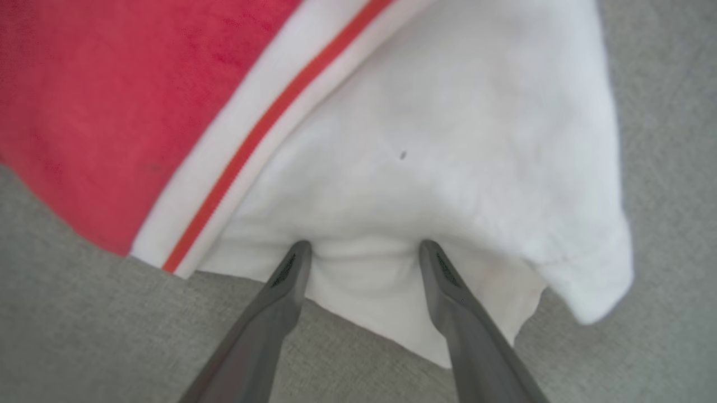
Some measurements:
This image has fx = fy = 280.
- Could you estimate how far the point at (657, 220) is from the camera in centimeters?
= 9.2
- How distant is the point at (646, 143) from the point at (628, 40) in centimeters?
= 3.4
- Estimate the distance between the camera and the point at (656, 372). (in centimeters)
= 10.3
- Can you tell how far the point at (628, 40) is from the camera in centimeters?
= 8.4
